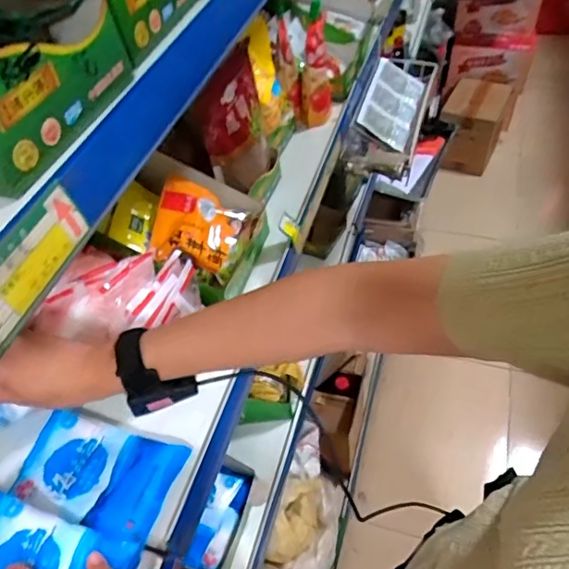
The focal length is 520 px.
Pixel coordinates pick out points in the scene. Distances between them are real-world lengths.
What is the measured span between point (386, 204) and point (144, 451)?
143.1 cm

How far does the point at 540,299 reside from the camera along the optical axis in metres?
0.306

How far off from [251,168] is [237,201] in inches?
2.43

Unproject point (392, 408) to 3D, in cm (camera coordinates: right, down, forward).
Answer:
(31.7, 36.3, 153.0)

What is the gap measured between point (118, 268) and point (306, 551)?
87.3 cm

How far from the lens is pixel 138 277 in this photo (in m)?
0.603

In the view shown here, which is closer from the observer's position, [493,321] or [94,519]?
[493,321]

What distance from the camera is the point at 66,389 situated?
47.5 centimetres

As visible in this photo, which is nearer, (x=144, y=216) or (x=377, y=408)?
(x=144, y=216)

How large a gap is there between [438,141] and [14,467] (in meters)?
1.823

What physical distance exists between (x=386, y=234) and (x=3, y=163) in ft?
5.151

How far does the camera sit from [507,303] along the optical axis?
1.057 feet

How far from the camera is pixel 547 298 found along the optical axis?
11.92 inches

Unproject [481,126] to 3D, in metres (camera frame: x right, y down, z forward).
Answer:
(0.931, -0.748, 2.466)

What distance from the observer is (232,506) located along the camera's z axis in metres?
0.881

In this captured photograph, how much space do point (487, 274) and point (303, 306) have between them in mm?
148

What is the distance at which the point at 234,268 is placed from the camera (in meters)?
0.722

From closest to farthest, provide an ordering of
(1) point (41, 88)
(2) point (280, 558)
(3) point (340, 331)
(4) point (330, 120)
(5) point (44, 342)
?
(1) point (41, 88) < (3) point (340, 331) < (5) point (44, 342) < (4) point (330, 120) < (2) point (280, 558)

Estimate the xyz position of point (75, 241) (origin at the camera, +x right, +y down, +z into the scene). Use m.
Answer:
(-0.117, -0.024, 0.293)

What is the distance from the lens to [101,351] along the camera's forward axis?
51.3cm

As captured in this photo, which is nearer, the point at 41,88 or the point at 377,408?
the point at 41,88

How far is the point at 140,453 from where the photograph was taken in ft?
1.861

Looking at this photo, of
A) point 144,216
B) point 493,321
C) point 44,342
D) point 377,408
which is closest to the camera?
point 493,321
